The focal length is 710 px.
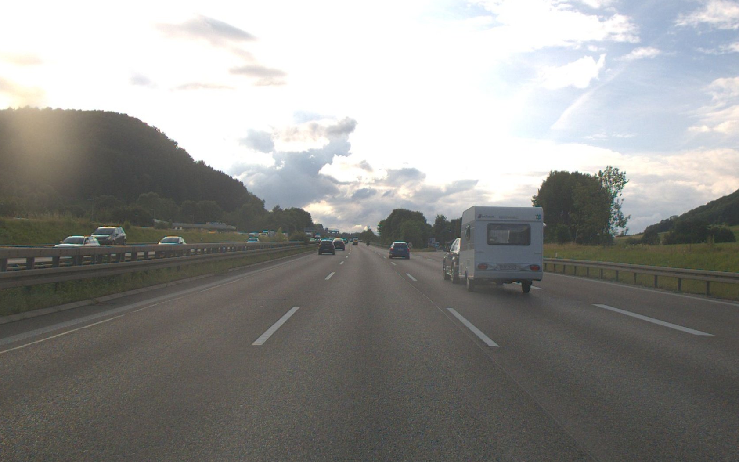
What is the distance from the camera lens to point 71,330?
470 inches

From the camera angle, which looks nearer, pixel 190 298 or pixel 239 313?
pixel 239 313

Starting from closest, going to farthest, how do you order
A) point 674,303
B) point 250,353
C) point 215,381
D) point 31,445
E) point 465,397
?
point 31,445
point 465,397
point 215,381
point 250,353
point 674,303

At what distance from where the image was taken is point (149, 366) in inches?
341

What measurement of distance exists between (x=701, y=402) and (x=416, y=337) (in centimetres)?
531

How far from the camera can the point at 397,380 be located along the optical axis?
7.86 metres

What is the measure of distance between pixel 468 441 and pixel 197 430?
219 centimetres

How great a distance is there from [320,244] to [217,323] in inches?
2309

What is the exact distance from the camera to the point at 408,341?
35.5ft

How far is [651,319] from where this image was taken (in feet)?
46.8

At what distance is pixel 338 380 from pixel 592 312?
9.41 metres

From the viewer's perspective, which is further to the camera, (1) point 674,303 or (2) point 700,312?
(1) point 674,303

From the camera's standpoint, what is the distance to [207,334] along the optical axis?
11496mm

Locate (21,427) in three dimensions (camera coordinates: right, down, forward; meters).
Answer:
(-2.85, 1.54, 5.87)

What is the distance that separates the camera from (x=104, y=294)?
17.8 meters

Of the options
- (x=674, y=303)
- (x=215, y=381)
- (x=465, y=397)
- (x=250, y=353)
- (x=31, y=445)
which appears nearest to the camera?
(x=31, y=445)

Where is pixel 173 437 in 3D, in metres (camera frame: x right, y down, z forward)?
(-1.52, 1.52, 5.53)

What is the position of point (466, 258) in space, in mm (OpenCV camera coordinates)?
(3116, 842, 22827)

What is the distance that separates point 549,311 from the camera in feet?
51.8

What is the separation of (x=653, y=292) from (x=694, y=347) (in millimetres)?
12465

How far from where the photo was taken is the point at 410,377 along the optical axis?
8142 millimetres

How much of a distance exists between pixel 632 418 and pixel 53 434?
15.8 feet
